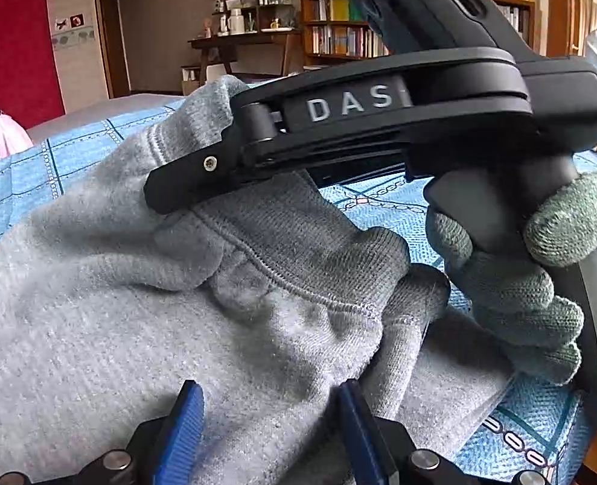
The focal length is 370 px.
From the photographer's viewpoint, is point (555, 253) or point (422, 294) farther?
point (422, 294)

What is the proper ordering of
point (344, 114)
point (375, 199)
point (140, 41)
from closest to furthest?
1. point (344, 114)
2. point (375, 199)
3. point (140, 41)

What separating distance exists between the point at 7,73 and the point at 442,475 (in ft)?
12.248

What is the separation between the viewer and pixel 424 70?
0.083 m

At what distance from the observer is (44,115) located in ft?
8.758

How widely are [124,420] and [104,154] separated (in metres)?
0.540

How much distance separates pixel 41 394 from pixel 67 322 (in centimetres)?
3.6

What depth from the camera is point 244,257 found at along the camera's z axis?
150 mm

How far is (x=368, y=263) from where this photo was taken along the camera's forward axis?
0.455 feet

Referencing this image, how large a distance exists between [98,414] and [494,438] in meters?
0.175

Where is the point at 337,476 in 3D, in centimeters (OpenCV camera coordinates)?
(1.4, 7.5, 10.3)

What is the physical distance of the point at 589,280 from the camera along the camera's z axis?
112mm

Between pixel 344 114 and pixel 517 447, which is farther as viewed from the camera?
pixel 517 447

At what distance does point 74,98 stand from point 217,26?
1582mm

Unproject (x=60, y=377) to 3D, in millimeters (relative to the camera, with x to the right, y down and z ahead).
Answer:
(-96, 52, 120)

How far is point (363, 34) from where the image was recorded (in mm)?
2263

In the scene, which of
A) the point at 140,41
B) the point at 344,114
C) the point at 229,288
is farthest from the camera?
the point at 140,41

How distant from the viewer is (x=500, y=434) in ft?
0.469

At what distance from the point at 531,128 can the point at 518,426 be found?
5.63 inches

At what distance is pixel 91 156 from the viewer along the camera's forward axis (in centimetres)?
53.2

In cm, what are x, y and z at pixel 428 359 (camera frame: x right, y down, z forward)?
(5.7, 4.9, 14.7)

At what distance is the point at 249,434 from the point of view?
0.338 feet

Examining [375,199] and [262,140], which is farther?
[375,199]
